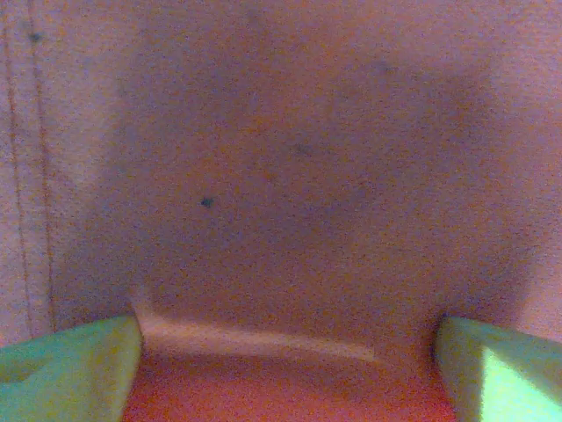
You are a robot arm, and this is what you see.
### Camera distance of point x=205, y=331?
96 mm

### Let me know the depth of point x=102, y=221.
89 mm

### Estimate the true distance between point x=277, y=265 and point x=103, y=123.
56 mm

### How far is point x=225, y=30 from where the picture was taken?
75 mm

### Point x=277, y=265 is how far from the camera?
89 mm

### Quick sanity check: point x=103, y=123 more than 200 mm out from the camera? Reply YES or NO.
NO

